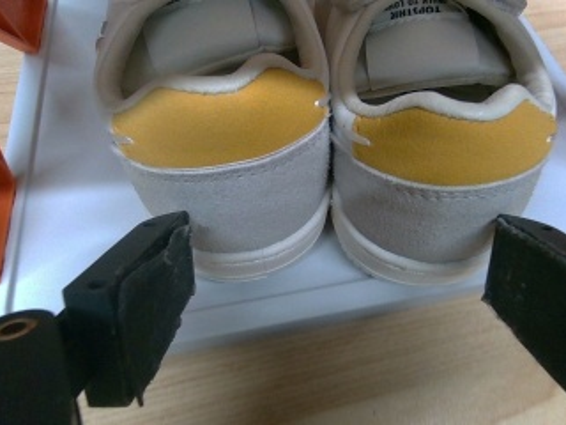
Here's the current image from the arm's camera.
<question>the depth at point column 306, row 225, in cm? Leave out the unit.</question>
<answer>10.7</answer>
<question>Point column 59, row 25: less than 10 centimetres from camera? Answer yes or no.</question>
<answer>no</answer>
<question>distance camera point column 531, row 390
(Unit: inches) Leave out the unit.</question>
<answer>4.8</answer>
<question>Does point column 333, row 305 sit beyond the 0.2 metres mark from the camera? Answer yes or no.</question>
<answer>no</answer>
